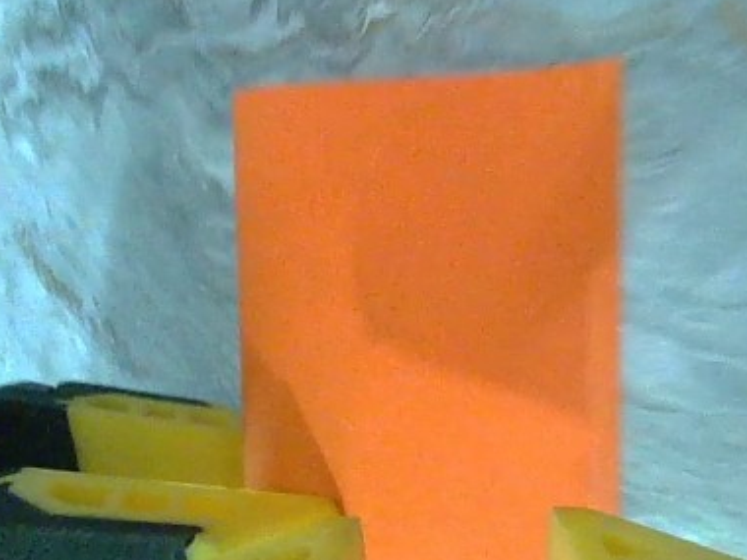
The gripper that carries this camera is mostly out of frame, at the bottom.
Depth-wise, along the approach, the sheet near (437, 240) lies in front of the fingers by 0.071 meters.
